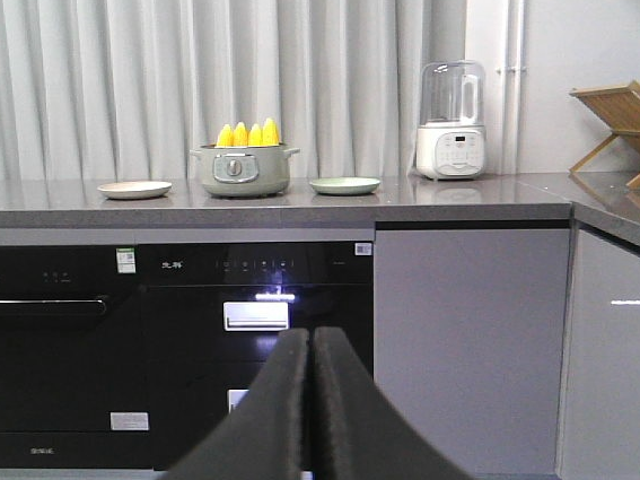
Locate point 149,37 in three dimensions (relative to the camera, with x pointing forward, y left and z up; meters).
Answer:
(1.863, 0.565, 0.672)

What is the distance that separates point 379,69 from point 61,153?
1131 millimetres

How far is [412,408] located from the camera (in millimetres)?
1448

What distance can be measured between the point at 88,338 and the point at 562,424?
1.203 m

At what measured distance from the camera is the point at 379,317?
1392 mm

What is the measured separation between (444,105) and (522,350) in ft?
2.606

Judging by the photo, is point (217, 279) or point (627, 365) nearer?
point (627, 365)

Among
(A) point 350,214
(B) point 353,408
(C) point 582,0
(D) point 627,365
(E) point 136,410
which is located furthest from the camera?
(C) point 582,0

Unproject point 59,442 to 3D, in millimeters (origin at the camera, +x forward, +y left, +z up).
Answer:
(1499, 686, -532)

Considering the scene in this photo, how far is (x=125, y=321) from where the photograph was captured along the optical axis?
1.414 meters

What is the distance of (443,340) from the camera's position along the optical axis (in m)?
1.401

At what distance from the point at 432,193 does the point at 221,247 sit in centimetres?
56.3

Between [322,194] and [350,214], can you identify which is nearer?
[350,214]

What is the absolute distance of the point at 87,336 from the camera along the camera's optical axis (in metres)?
1.424

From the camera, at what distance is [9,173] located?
202.0 centimetres

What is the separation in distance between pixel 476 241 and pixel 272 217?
48.6 cm

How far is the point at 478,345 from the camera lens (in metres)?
1.402

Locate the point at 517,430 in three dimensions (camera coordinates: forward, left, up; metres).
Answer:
(1.454, -0.499, -0.483)

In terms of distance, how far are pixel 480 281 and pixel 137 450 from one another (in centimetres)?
98.6

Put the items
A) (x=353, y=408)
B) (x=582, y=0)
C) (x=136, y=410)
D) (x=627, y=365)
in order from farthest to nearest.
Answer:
1. (x=582, y=0)
2. (x=136, y=410)
3. (x=627, y=365)
4. (x=353, y=408)

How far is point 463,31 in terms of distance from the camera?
1853 millimetres

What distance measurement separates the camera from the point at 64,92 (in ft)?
6.276
